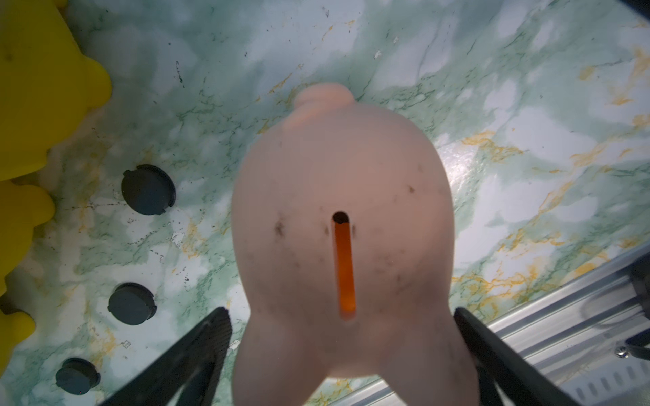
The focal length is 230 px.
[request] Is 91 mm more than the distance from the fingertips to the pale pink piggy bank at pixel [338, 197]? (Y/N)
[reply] Y
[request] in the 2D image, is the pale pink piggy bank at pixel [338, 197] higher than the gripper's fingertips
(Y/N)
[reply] Y
